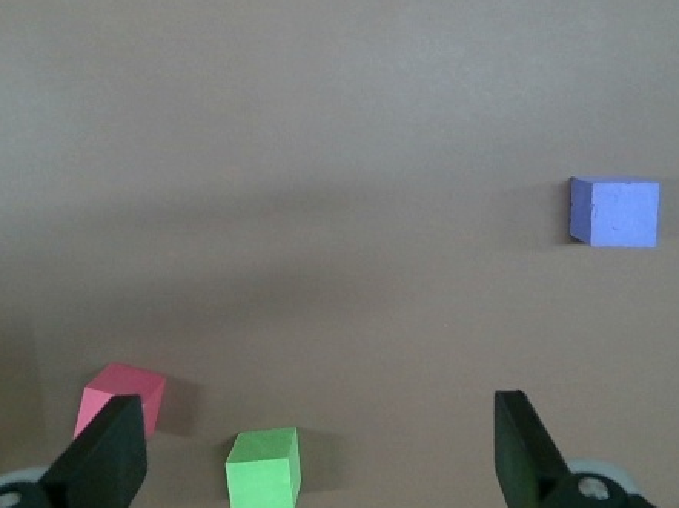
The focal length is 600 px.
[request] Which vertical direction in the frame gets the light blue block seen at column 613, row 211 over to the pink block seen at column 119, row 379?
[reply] Down.
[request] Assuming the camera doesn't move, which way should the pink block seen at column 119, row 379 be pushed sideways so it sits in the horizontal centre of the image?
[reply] Right.
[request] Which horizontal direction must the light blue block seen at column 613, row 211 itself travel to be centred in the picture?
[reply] Left.
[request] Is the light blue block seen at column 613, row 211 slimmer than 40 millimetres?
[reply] No.
